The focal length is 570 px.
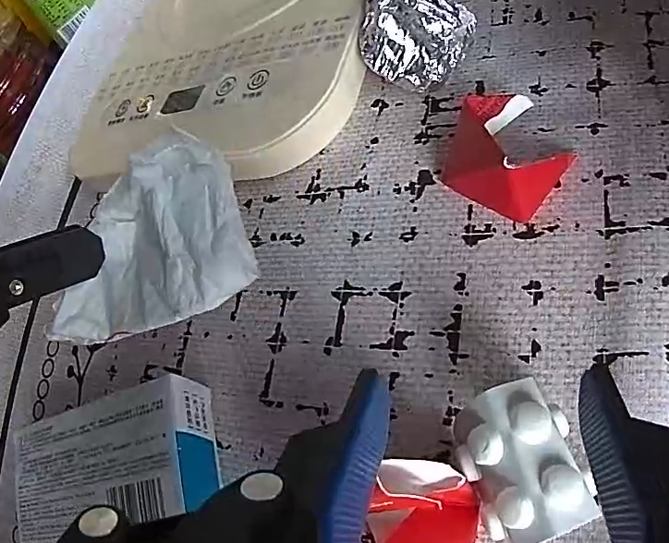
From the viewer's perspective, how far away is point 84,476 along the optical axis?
7.49 inches

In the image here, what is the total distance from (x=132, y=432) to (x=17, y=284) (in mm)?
63

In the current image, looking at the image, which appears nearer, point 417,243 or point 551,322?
point 551,322

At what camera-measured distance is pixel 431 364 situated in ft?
0.564

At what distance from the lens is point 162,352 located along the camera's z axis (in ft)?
0.744

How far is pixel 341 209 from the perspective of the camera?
213 mm

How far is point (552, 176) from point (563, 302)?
4.2cm

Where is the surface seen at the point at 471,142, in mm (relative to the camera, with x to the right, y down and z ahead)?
(42, -40, 170)

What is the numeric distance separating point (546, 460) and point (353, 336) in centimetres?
8.5

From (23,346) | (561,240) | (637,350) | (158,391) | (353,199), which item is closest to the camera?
(637,350)

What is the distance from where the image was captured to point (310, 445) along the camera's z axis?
0.309 feet

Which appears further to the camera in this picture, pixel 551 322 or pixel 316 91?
pixel 316 91

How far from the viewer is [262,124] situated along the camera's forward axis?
0.211m

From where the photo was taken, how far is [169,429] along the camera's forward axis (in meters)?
0.180

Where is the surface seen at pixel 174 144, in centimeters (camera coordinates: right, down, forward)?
(-5.8, -4.3, 19.1)

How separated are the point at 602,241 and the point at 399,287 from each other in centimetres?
6.8

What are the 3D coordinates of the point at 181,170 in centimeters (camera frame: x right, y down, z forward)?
(-5.3, -3.3, 18.6)

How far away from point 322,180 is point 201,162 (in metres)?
0.055

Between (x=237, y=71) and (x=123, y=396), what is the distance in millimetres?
140

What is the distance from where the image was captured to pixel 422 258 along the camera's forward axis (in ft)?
0.618

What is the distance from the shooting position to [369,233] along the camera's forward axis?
0.666 ft

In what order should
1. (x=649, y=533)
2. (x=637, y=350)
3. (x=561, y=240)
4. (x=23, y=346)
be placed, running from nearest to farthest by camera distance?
(x=649, y=533)
(x=637, y=350)
(x=561, y=240)
(x=23, y=346)

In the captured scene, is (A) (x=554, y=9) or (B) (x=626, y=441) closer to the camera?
(B) (x=626, y=441)
